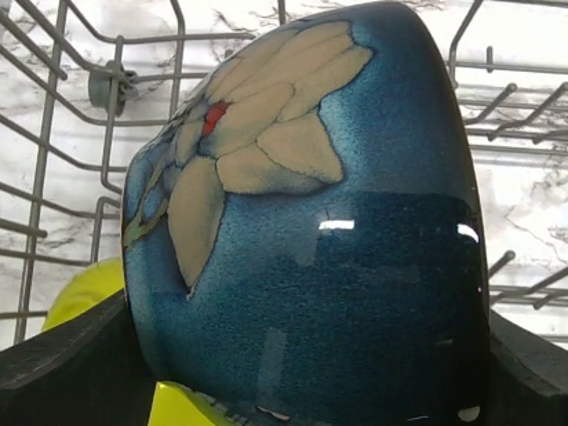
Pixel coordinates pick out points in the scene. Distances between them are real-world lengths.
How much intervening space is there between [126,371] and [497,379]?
7.6cm

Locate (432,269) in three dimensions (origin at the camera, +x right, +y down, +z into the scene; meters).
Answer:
(0.026, 0.010, 0.092)

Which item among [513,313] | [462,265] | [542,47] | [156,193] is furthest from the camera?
[542,47]

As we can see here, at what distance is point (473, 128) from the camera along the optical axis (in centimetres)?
37.4

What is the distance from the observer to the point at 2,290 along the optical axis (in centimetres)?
36.6

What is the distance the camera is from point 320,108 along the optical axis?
10.0 cm

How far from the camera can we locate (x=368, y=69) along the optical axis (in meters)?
0.099

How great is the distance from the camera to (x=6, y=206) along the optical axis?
14.87 inches

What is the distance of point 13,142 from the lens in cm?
38.5

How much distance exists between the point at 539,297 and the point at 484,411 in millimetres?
289

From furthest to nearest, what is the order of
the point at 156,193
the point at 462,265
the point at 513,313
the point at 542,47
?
the point at 542,47, the point at 513,313, the point at 156,193, the point at 462,265

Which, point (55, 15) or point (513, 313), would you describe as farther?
point (55, 15)

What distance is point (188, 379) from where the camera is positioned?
0.354 ft

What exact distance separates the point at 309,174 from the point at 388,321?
1.15 inches

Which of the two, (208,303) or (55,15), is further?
(55,15)

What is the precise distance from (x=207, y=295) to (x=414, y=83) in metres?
0.055

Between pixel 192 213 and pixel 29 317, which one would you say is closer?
pixel 192 213

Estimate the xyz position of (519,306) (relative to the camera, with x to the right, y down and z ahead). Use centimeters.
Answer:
(15.8, 6.3, 35.1)

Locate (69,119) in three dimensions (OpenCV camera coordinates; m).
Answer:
(-0.148, -0.065, 0.386)

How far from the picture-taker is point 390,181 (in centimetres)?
9.3

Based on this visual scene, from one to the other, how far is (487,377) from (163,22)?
370mm

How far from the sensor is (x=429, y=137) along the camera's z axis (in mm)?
95

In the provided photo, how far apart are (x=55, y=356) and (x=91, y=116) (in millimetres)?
321
